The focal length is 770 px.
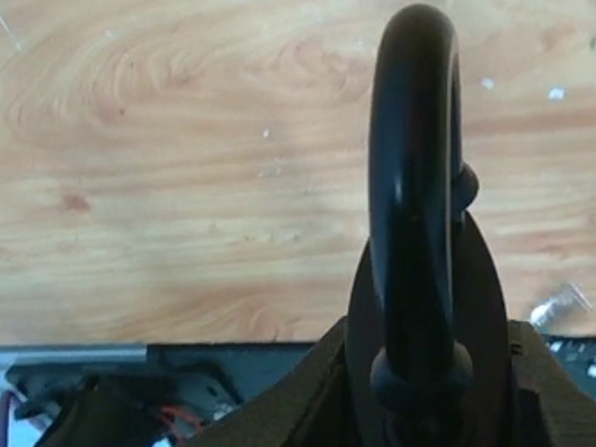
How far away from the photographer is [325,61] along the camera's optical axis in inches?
12.41

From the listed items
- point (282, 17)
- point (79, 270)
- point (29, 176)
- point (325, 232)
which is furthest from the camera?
point (79, 270)

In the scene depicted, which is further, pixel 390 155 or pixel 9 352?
pixel 9 352

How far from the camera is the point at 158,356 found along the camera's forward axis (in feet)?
1.75

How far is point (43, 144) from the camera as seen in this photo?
0.42 meters

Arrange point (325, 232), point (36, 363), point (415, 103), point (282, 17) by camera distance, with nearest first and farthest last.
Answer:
point (415, 103) < point (282, 17) < point (325, 232) < point (36, 363)

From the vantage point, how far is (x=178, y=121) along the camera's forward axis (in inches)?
14.71

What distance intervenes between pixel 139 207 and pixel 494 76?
0.22 meters

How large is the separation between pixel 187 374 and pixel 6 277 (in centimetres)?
12.9

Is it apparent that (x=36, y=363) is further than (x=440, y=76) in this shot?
Yes

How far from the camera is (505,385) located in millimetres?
110

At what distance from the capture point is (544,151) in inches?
11.73

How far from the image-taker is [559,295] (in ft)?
1.14

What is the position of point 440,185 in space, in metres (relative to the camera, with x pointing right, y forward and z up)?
(0.016, 0.087, 0.004)

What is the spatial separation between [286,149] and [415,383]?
0.26m

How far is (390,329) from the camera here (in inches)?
3.80

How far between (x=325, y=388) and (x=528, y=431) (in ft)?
0.09

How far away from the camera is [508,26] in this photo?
269mm

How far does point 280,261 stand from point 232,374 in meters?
0.13

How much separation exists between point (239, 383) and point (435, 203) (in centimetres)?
44.8

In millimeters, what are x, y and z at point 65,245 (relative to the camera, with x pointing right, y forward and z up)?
(-130, 485, -13)

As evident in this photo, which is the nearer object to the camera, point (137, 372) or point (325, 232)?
point (325, 232)

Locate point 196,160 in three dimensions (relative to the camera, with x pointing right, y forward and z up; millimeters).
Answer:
(-46, 387, 30)
